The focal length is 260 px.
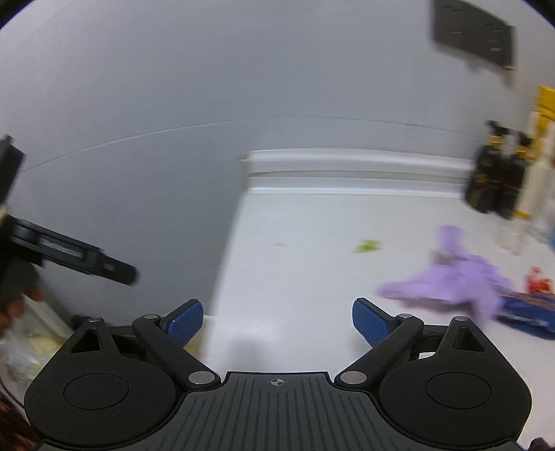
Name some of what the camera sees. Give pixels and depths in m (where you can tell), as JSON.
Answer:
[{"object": "purple glove", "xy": [451, 278], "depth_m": 0.218}, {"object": "red scrap", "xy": [538, 283]}, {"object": "blue packet", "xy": [527, 312]}]

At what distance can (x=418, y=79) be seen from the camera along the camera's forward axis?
276 millimetres

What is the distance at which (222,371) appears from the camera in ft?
0.56

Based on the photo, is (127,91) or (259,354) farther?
(127,91)

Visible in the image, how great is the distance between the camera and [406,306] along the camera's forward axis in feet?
0.66

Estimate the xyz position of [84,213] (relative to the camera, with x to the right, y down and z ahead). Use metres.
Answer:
(-0.433, -0.062, 0.454)

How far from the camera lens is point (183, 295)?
0.60 metres

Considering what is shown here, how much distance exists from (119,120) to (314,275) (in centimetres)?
38.7

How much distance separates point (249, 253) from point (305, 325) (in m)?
0.10

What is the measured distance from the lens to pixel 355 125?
0.33 metres

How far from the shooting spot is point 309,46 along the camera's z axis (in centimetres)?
26.6

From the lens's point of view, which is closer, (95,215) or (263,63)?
(263,63)

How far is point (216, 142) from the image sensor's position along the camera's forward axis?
0.36m

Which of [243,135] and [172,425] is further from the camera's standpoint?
[243,135]

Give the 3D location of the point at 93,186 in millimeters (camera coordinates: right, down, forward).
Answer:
(-369, -110, 410)

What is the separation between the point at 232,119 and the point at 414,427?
0.38 meters

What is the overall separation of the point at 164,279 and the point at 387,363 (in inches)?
23.33

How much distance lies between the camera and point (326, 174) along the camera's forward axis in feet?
1.23
